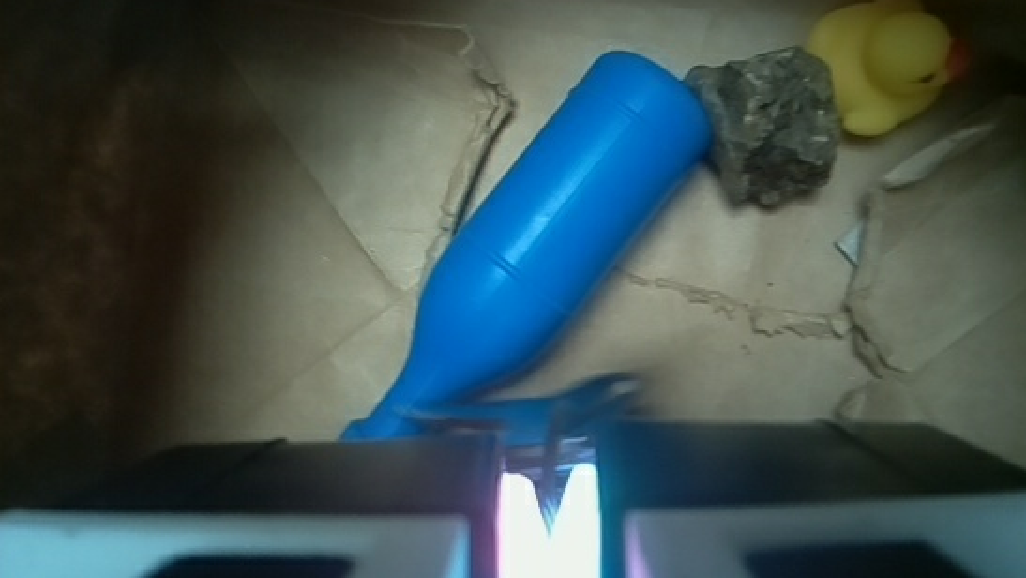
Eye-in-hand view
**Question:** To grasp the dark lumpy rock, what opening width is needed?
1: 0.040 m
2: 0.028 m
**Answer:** 2

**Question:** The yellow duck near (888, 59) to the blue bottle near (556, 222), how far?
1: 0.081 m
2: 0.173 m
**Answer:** 1

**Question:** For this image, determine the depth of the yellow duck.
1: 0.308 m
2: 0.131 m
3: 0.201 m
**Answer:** 2

